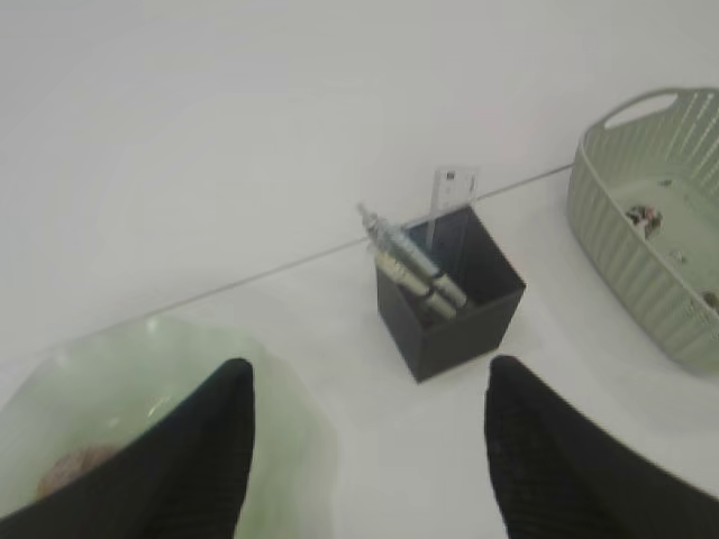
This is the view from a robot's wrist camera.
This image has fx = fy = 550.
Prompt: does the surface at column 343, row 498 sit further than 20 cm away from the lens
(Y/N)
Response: Y

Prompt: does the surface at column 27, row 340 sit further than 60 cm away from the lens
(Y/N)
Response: N

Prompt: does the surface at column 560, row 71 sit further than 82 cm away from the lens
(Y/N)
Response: N

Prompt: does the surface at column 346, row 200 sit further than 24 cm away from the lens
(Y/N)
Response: Y

